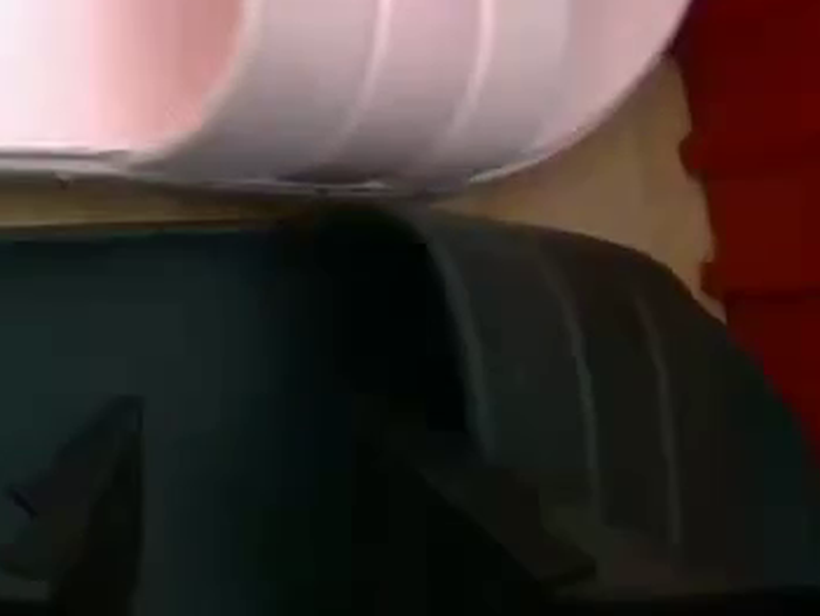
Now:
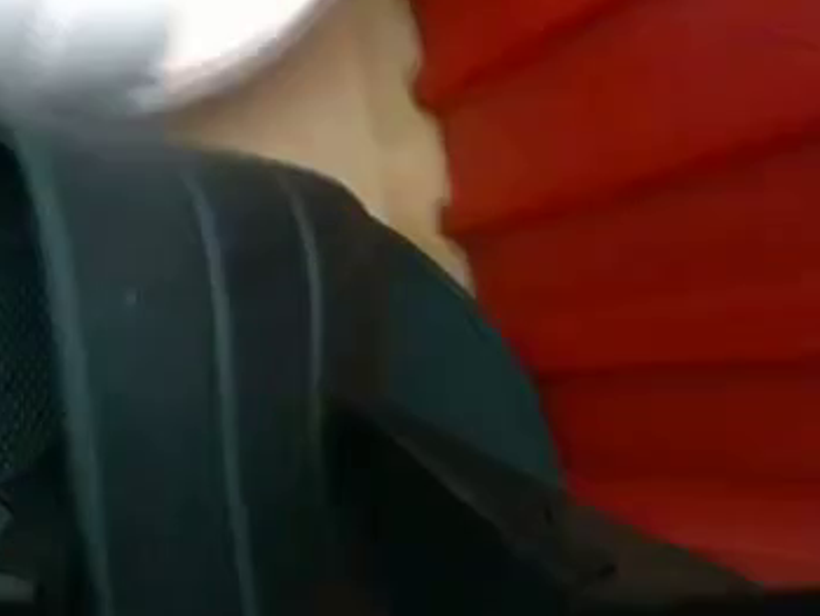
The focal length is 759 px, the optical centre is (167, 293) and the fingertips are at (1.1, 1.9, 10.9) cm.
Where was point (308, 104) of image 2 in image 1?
[598, 172]
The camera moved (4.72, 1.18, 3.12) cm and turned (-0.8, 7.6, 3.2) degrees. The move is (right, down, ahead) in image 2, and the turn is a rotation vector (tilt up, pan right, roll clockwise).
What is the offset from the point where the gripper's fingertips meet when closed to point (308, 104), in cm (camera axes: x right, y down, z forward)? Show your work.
Same point in image 1: (598, 172)
Lens distortion: small
Without the rotation = (598, 172) rotated by (0.8, -7.6, -3.2) degrees = (467, 149)
Shift in x = 467 - 308 = 159 px
Pixels from centre = 467 - 167 = 300 px
Depth = (focal length * move right - pixels from centre * move ahead) / shift = (759 * 4.72 - 300 * 3.12) / 159 = (3582.48 - 936) / 159 = 2646.48 / 159 = 16.6 cm
Right of the camera = (x - centre x) * depth / focal length = (308 - 167) * 16.6 / 759 = 3.1 cm
Down from the camera = (y - centre y) * depth / focal length = (104 - 293) * 16.6 / 759 = -4.1 cm
From the fingertips = (right, down, depth) - fingertips = (3.1, -4.1, 16.6) - (1.1, 1.9, 10.9) = (2.0, -6.0, 5.7) cm
Would the fingertips close on that exact spot? no
